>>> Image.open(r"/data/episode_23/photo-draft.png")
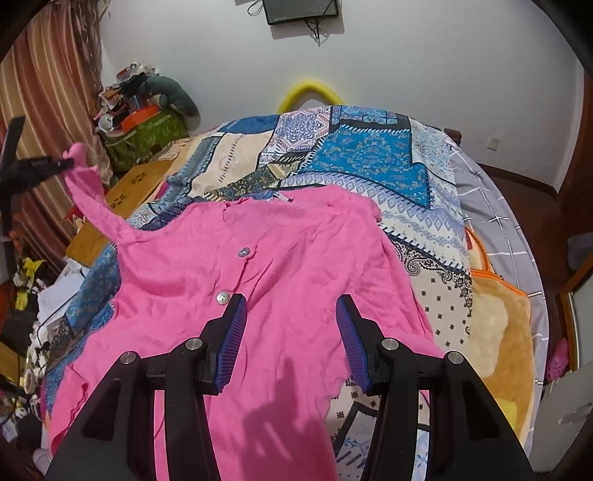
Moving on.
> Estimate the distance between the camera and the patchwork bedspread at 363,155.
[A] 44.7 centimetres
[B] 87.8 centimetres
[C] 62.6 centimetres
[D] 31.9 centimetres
A
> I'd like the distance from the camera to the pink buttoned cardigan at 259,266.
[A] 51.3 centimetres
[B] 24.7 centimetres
B
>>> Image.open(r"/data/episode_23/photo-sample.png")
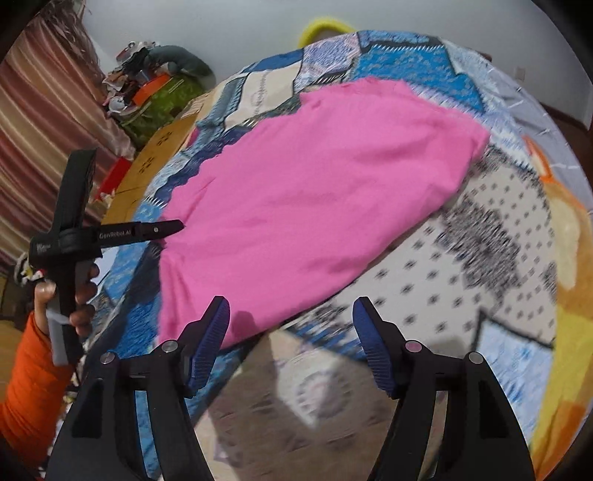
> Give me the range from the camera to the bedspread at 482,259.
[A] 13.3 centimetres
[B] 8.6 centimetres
A
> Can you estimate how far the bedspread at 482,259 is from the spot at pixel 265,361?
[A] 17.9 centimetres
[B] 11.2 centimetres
A
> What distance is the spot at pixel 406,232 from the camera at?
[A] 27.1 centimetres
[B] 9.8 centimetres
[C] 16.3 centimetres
C
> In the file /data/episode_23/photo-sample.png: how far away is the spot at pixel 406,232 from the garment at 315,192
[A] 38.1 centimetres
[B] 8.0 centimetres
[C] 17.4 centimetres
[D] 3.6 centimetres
B
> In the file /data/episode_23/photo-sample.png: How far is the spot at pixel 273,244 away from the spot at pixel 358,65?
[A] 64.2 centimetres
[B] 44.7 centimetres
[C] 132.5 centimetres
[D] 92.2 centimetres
B
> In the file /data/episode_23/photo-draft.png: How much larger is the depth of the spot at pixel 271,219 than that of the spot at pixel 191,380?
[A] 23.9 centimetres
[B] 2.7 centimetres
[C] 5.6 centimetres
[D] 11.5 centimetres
A
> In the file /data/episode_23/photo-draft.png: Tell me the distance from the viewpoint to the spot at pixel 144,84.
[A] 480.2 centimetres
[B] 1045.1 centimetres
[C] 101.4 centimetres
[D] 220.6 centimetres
C
